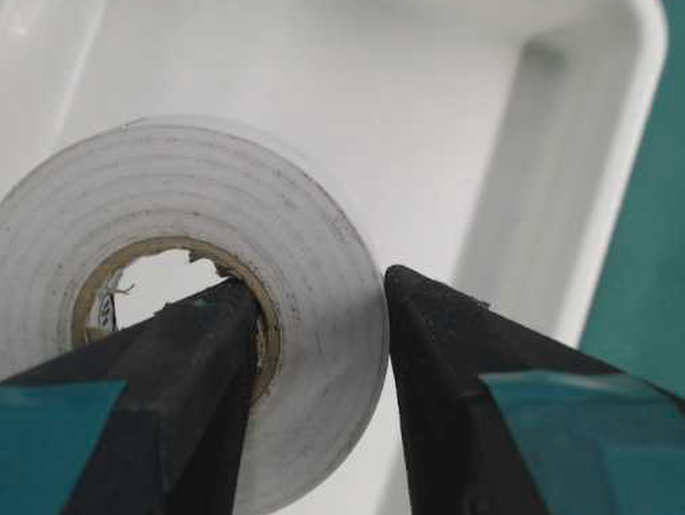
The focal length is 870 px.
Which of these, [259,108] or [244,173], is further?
[259,108]

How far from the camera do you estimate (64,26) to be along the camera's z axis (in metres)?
0.32

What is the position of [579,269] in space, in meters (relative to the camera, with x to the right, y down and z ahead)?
(0.079, 0.004, 0.291)

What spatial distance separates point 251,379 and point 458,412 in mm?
60

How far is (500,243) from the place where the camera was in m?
0.33

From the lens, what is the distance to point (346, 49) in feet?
1.09

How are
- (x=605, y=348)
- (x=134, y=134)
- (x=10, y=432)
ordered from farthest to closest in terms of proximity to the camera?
(x=605, y=348), (x=134, y=134), (x=10, y=432)

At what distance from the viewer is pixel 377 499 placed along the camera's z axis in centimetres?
32.3

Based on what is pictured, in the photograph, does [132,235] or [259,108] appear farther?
[259,108]

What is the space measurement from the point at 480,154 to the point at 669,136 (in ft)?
0.24

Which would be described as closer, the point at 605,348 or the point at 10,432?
the point at 10,432

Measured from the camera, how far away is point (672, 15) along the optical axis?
338 mm

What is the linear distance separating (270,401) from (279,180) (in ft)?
0.13

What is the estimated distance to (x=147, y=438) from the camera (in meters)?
0.09

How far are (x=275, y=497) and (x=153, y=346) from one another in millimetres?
51

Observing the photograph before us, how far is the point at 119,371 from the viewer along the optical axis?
10.5cm

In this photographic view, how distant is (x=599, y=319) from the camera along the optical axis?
0.33 metres

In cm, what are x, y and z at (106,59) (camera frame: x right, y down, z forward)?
(-9.0, -7.6, 33.0)

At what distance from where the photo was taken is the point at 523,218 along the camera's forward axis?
0.33 meters

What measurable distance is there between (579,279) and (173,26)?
0.18m

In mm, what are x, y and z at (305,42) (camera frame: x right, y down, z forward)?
(-14, -83, 333)

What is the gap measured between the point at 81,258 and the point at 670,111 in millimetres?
264

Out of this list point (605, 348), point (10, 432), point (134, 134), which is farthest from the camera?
point (605, 348)
